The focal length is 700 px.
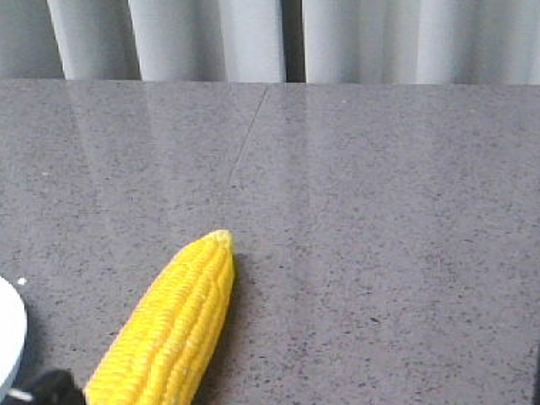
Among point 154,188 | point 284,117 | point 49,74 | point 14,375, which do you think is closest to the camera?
point 14,375

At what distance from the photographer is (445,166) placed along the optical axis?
56.6 cm

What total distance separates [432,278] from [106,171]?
29.2 centimetres

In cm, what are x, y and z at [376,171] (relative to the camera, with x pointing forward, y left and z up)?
(56.6, -8.7, 2.5)

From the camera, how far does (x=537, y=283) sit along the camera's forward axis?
435 millimetres

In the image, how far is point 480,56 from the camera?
0.719 metres

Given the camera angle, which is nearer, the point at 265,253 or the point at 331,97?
the point at 265,253

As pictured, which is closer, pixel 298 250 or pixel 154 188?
pixel 298 250

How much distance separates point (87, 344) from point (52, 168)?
23.1cm

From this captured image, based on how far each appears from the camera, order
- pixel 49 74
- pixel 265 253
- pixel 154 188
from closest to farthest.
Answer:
pixel 265 253 → pixel 154 188 → pixel 49 74

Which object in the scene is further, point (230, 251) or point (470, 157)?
point (470, 157)

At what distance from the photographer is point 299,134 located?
63.1 centimetres

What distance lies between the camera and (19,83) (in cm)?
77.1

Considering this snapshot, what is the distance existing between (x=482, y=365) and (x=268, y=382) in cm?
11.8

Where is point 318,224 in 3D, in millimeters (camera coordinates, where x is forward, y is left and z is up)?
(508, -35, -16)

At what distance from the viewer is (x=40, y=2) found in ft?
2.511

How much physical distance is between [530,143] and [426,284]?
0.218 m

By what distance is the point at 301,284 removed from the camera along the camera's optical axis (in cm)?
45.0

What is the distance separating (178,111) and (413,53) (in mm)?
245

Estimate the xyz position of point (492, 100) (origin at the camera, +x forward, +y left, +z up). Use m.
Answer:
(0.670, -0.214, 0.098)

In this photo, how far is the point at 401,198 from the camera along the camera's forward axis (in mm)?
529

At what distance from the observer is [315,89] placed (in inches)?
28.20

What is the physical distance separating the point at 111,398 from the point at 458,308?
214 millimetres
